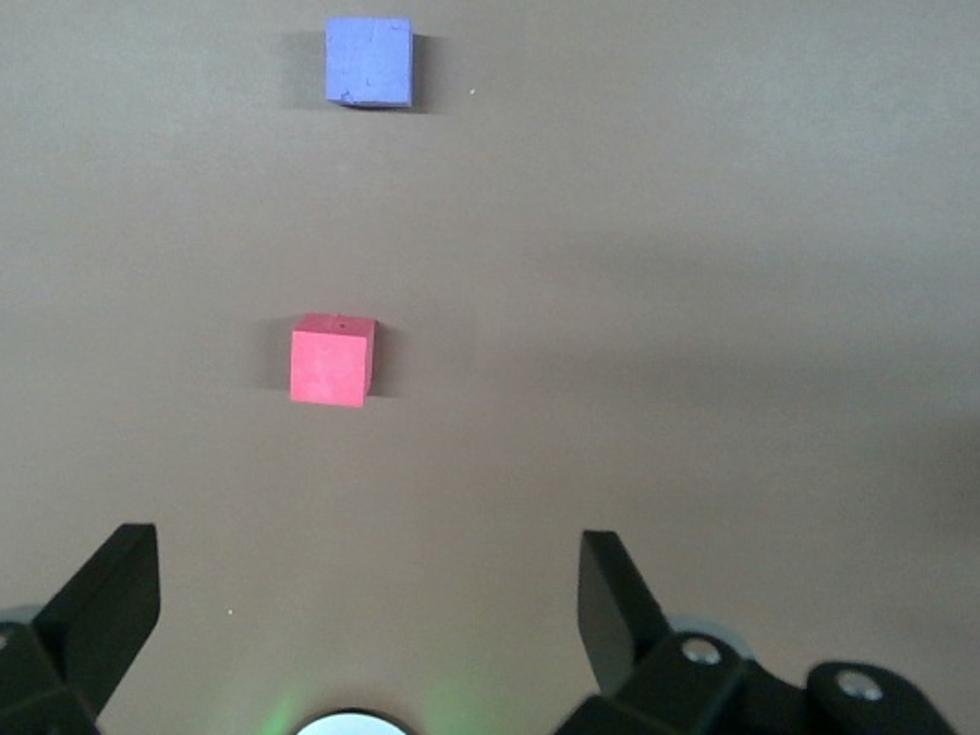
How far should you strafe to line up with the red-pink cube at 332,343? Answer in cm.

left 5.6cm

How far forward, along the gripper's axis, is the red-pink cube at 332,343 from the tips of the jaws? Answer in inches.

15.9in

